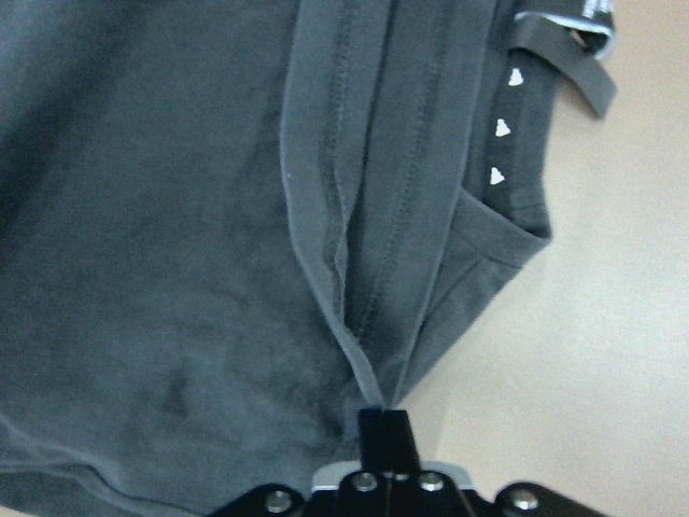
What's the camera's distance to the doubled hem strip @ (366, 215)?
Roughly 17.7cm.
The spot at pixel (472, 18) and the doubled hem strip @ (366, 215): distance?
Roughly 8.4cm.
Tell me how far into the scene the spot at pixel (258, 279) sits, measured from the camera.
Roughly 18.0cm.
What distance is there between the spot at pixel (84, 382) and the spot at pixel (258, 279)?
Roughly 6.9cm.
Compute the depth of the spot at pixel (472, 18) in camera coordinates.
Roughly 18.4cm.
